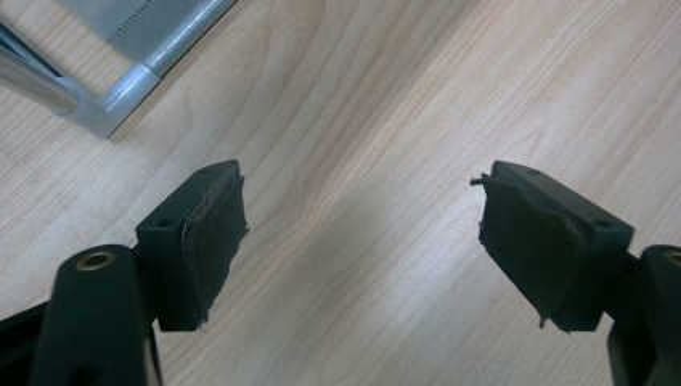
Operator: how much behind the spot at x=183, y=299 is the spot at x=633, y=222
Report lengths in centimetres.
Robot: 8.6 centimeters
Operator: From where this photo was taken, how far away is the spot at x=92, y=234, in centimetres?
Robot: 14.5 centimeters
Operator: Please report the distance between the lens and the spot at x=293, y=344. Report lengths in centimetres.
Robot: 14.6 centimeters
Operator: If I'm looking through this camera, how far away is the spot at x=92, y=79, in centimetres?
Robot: 15.2 centimeters
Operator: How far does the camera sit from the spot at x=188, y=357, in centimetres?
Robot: 14.3 centimeters
